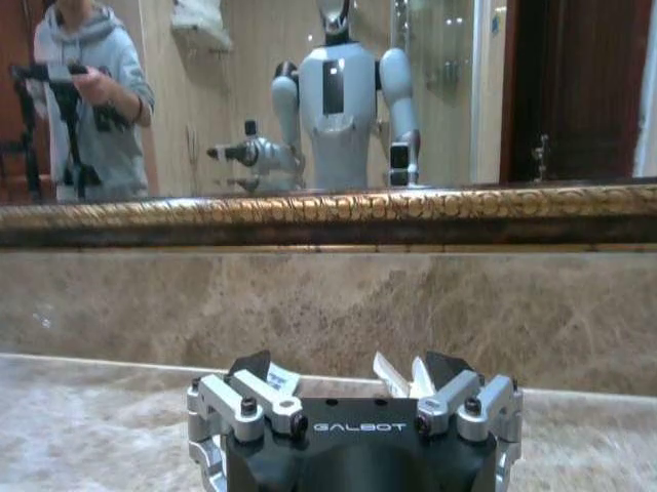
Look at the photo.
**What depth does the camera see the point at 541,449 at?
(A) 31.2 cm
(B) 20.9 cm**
(A)

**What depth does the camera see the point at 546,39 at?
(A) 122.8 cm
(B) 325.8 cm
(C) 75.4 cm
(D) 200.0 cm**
(A)

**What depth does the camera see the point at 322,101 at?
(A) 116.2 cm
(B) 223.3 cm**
(A)

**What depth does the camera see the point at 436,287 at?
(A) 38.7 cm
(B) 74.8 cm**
(A)

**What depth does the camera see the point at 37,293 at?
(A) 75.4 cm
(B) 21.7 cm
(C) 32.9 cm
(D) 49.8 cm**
(D)

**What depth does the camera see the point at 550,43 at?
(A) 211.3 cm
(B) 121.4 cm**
(B)

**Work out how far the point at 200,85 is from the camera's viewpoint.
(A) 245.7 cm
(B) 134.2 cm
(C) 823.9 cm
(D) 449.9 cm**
(A)

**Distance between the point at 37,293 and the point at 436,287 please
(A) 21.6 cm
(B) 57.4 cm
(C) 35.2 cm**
(B)

